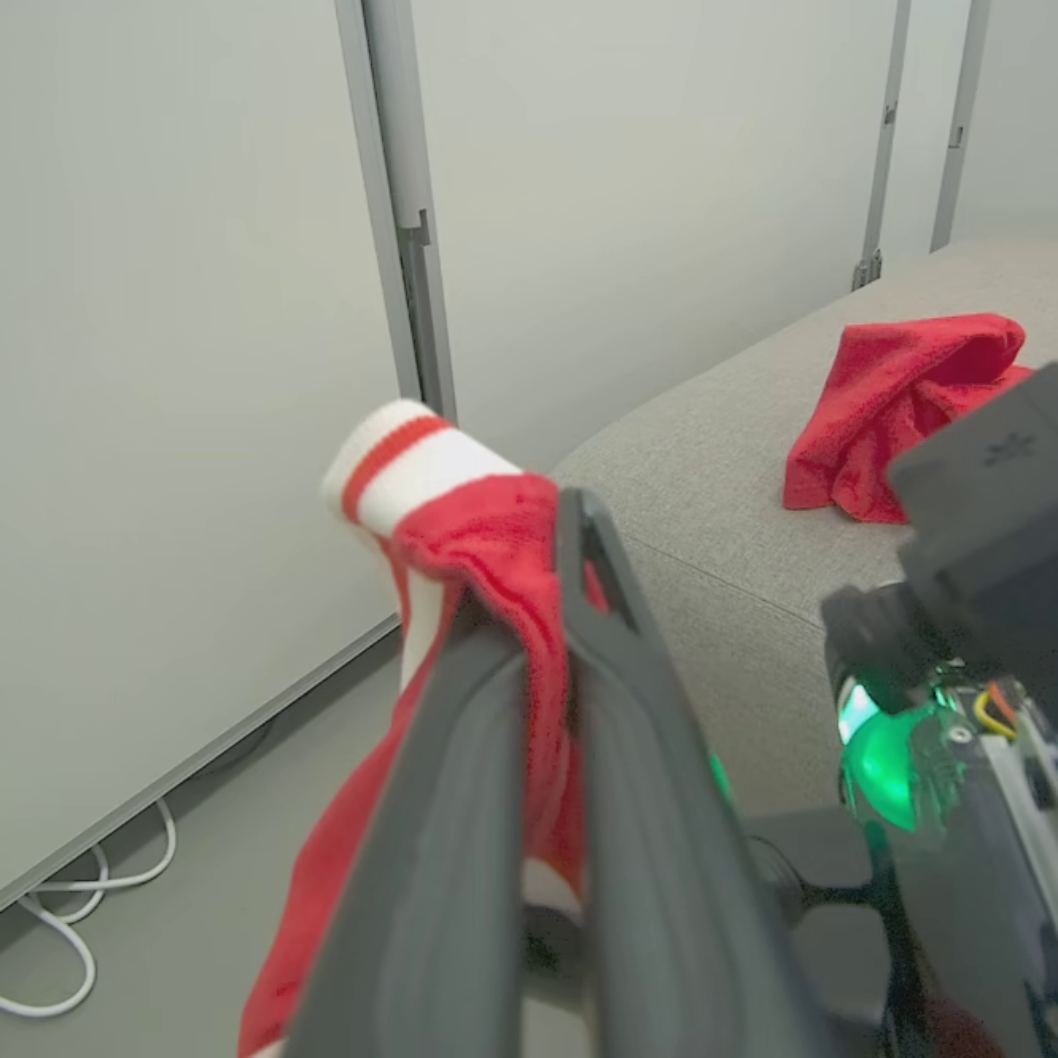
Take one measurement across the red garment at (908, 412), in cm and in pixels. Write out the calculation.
Physical size ≈ 13.5 cm
Edge pixels: (861, 519), (951, 317)
Size in the image = √((951 - 861)² + (519 - 317)²) = 221 px
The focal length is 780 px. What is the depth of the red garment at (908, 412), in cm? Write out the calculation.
Depth = focal length · physical size / size in the image = 780 · 13.5 / 221 = 47.6 cm
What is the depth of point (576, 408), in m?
1.01
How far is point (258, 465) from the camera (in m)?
0.69
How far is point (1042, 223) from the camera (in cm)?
119.6
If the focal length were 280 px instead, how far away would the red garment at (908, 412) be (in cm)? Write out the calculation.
Depth = focal length · physical size / size in the image = 280 · 13.5 / 221 = 17.1 cm
